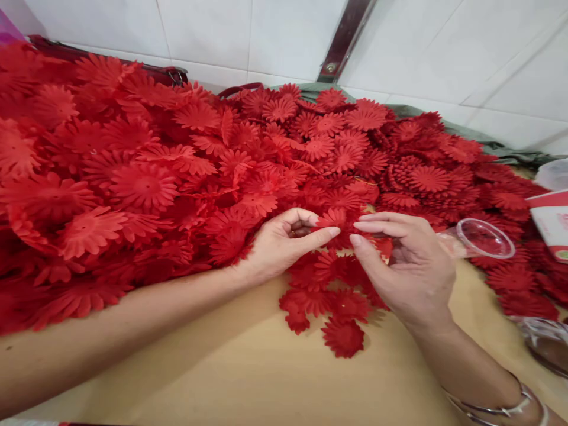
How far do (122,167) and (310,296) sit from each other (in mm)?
259

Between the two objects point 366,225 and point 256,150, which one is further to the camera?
point 256,150

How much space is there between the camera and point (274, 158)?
282 millimetres

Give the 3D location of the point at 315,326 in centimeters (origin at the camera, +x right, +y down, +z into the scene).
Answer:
(3.5, 17.2, 21.5)

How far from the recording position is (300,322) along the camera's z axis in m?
0.198

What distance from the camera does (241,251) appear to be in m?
0.196

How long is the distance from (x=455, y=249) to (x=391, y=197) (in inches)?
5.58

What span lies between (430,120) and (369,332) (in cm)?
46.3

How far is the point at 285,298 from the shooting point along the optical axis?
0.217m

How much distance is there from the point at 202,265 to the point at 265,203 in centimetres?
11.2

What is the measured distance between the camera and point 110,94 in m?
0.160

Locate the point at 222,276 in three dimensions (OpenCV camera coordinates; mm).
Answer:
(-61, 83, 175)

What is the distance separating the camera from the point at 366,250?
0.195 m

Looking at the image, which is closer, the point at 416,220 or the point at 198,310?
the point at 198,310

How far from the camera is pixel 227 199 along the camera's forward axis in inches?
8.60

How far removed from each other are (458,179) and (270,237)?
334 millimetres

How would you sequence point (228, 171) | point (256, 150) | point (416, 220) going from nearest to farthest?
point (416, 220) → point (228, 171) → point (256, 150)

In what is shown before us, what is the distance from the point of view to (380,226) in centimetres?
18.9

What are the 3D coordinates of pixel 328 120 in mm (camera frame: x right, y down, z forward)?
(72, -202, 318)

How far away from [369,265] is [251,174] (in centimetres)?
19.3

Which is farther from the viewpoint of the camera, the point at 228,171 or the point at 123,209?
the point at 228,171

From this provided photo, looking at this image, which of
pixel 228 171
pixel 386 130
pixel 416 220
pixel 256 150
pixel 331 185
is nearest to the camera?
pixel 416 220

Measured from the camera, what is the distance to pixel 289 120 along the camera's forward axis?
1.031 ft
